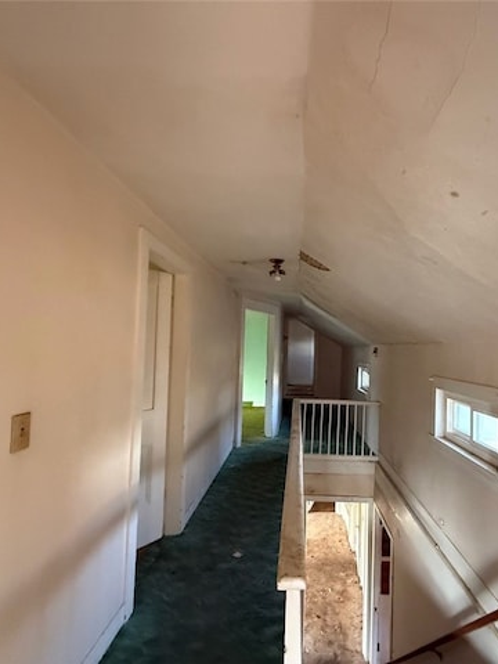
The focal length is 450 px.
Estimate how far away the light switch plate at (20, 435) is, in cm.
136.2
